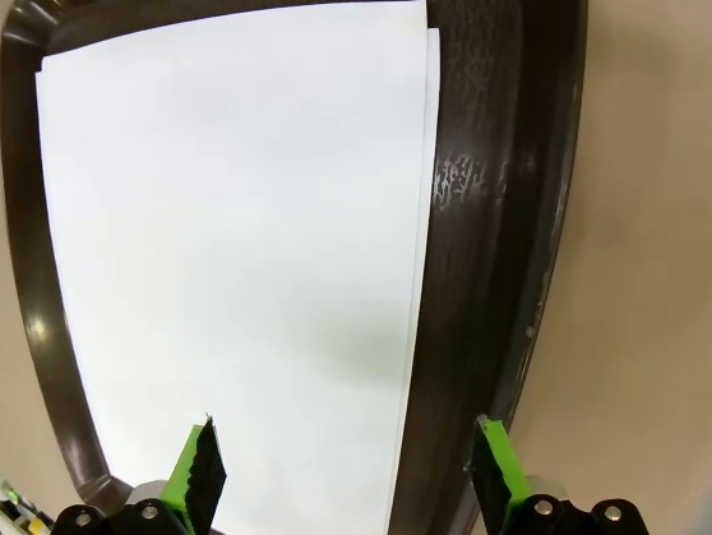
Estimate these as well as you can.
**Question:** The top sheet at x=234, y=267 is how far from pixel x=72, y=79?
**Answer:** 5.7 inches.

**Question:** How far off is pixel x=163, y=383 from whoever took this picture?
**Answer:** 9.8 inches.

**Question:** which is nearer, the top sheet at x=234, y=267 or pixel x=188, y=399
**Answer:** The top sheet at x=234, y=267.

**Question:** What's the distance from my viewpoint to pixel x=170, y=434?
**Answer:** 10.4 inches.

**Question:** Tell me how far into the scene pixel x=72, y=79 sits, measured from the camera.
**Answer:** 8.1 inches.

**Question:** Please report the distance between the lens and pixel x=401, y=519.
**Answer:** 8.7 inches.

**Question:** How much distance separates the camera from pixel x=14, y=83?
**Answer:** 7.8 inches.

